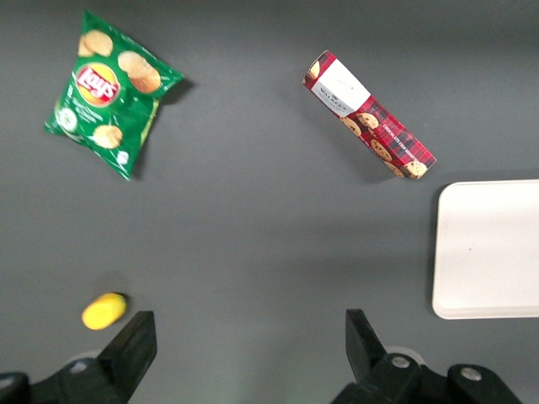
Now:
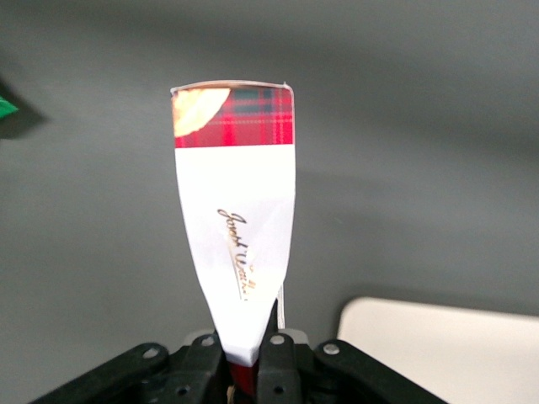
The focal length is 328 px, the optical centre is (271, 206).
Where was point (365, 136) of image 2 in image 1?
[427, 46]
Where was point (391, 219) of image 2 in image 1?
[457, 106]
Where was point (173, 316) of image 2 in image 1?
[305, 214]
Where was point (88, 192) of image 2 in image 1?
[231, 131]
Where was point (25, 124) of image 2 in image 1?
[180, 90]
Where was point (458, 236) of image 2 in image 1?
[512, 109]
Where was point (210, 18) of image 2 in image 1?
out of view
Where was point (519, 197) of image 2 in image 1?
out of view
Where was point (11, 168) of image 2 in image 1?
[175, 125]
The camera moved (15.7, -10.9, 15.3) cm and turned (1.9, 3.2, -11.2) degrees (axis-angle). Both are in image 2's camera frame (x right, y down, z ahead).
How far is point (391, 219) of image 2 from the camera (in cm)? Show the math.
In image 1: (457, 106)
Lens distortion: small
Corrected for the turn = (457, 106) rotated by (-1.9, -3.2, 11.2) degrees = (446, 155)
Parallax in y = 155 - 219 = -64 px
Pixels from centre = 155 - 206 = -51 px
Depth = (focal length * move down - pixels from centre * move ahead) / parallax = (328 * (-10.9) - (-51) * 15.3) / (-64) = (-3575.2 - (-780.3)) / (-64) = -2794.9 / (-64) = 43.7 cm
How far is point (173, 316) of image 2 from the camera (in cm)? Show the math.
In image 1: (305, 214)
Lens distortion: small
Corrected for the turn = (305, 214) rotated by (-1.9, -3.2, 11.2) degrees = (283, 229)
Parallax in x = 283 - 173 = 110 px
Pixels from centre = 283 - 271 = 12 px
Depth = (focal length * move right - pixels from centre * move ahead) / parallax = (328 * 15.7 - 12 * 15.3) / 110 = (5149.6 - 183.6) / 110 = 4966 / 110 = 45.1 cm
